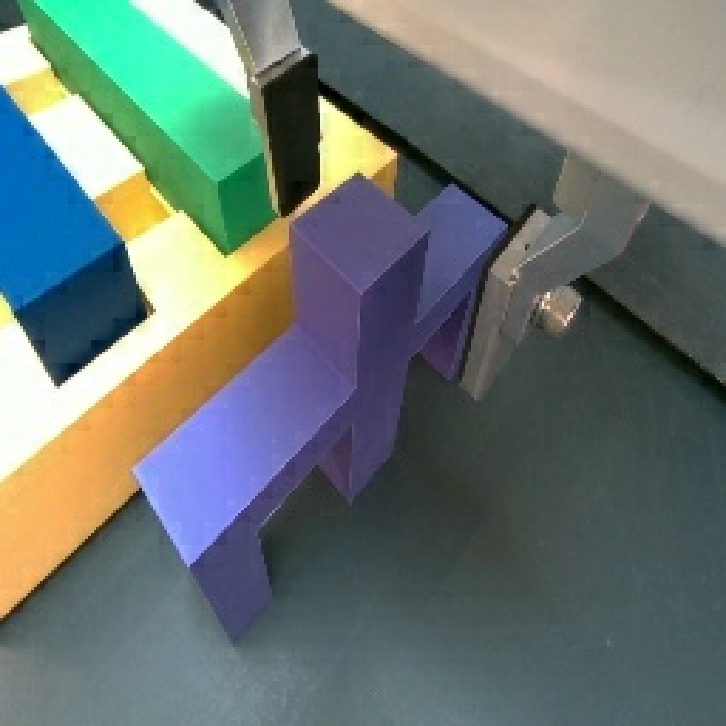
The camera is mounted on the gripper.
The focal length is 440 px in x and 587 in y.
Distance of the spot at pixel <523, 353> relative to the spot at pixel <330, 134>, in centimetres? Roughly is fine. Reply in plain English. distance from the spot at pixel <330, 134> to the spot at pixel <523, 353> is roughly 14 centimetres
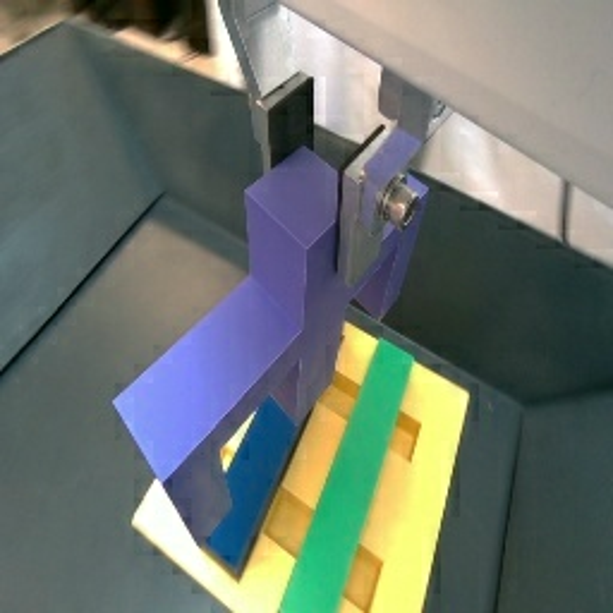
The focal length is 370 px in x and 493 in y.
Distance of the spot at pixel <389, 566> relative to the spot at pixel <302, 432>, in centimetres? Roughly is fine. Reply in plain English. distance from the spot at pixel <302, 432> to the spot at pixel <389, 566> is roughly 11 centimetres
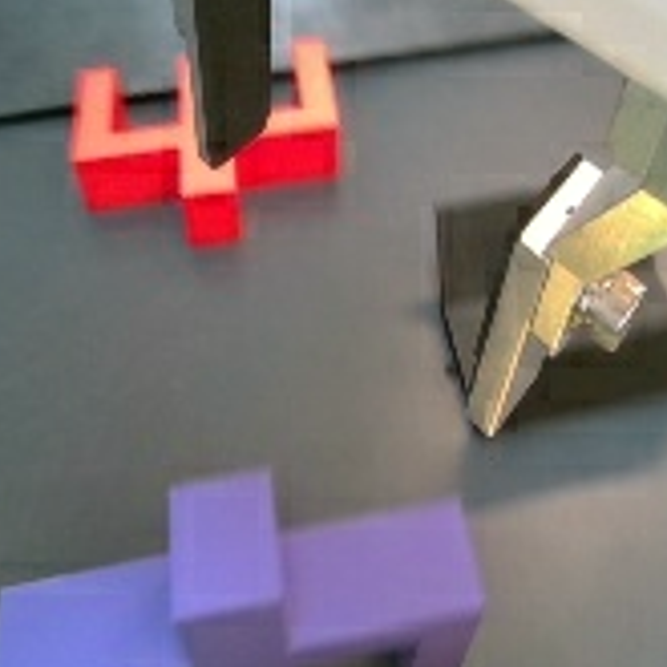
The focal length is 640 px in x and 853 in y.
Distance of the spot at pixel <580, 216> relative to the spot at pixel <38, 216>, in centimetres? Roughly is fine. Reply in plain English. distance from the spot at pixel <38, 216> to the spot at pixel <580, 216> is roughly 36 centimetres
